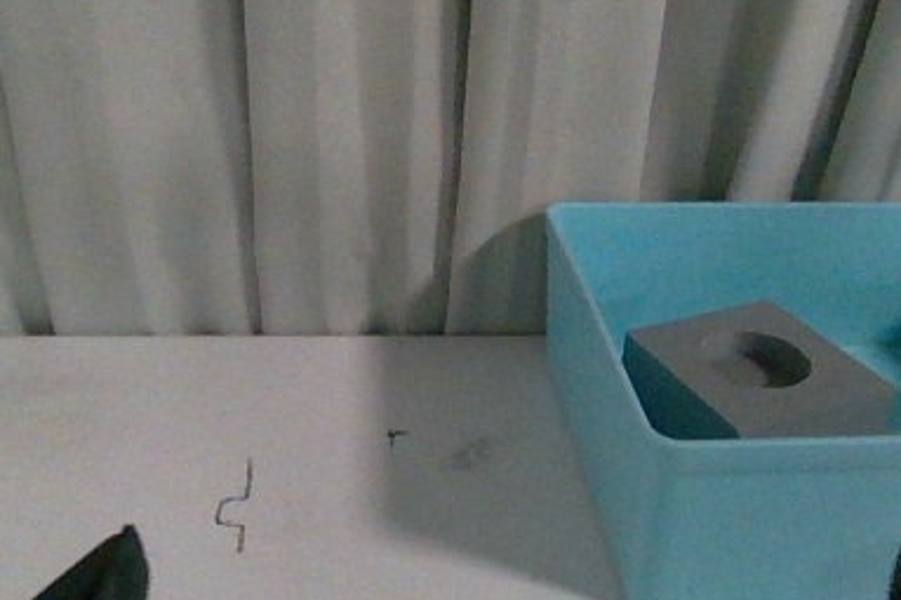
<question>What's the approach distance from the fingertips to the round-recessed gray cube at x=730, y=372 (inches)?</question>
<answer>12</answer>
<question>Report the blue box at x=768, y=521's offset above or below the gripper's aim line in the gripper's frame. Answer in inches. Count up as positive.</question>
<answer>-7</answer>
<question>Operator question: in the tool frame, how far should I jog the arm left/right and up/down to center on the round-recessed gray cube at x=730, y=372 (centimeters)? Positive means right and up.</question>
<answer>15, -17</answer>
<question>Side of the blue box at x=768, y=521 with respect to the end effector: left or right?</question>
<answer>right</answer>
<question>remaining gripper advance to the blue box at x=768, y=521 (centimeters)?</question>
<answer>22</answer>
